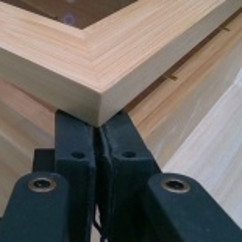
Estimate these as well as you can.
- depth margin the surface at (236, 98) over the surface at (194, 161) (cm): 6.2
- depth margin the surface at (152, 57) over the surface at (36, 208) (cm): 3.7
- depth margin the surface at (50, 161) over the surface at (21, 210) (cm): 2.3
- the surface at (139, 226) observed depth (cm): 8.0
